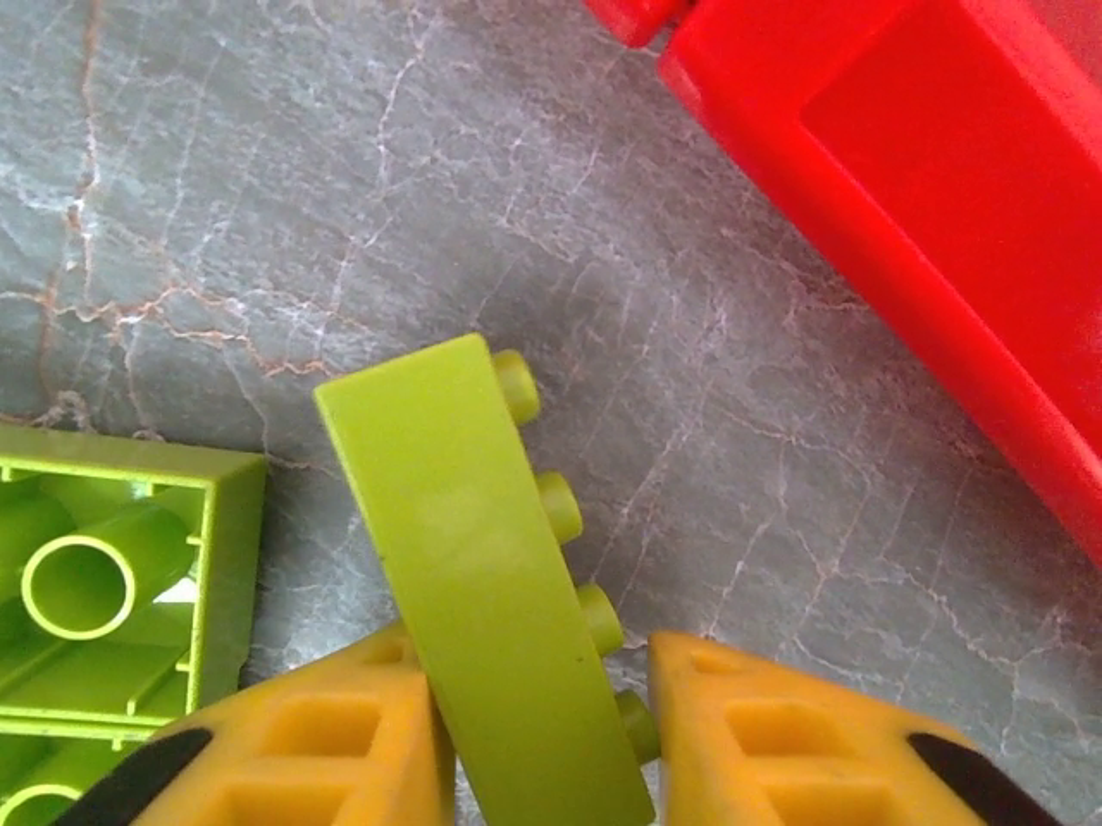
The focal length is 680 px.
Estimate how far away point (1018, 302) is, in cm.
7.2
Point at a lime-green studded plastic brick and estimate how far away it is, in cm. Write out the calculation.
Location: (469, 529)
Edge pixels: (408, 631), (569, 574)
Size in the image = sqrt((569 - 408)**2 + (631 - 574)**2) = 171 px
Actual size ~ 1.9 cm
Distance from the camera = focal length * actual size / size in the image = 680 * 1.9 / 171 = 7.6 cm
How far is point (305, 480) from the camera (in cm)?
10.4
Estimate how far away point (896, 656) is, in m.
0.116
